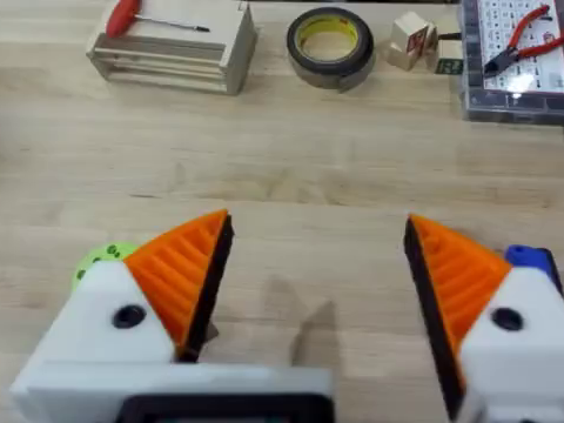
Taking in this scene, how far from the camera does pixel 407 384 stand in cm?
40.6

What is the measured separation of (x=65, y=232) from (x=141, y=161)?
0.384ft

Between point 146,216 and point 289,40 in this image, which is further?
point 289,40

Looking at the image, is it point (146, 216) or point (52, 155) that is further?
point (52, 155)

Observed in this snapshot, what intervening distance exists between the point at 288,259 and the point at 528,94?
33.0cm

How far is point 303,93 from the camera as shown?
548 mm

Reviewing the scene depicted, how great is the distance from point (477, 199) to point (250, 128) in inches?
11.03

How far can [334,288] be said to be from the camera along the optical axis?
448mm

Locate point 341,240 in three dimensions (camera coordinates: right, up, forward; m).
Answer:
(0.065, -0.031, 0.467)

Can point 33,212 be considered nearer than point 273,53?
Yes

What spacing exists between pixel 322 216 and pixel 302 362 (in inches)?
6.12

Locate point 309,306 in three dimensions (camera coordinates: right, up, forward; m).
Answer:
(0.029, -0.098, 0.444)

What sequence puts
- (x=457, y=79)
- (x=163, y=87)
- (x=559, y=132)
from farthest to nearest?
(x=163, y=87) > (x=457, y=79) > (x=559, y=132)

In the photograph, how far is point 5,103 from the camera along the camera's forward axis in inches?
23.23

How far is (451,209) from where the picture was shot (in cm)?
46.7

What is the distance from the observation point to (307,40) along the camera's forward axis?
575 millimetres

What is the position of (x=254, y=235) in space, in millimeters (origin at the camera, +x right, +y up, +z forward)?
(-30, -27, 481)

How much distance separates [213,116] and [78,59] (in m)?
0.224

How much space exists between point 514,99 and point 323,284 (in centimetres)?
30.2

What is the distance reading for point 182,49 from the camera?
0.544 metres

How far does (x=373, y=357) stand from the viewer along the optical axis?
418 millimetres

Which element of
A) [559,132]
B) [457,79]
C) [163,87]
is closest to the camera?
[559,132]

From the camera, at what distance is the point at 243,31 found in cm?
54.5
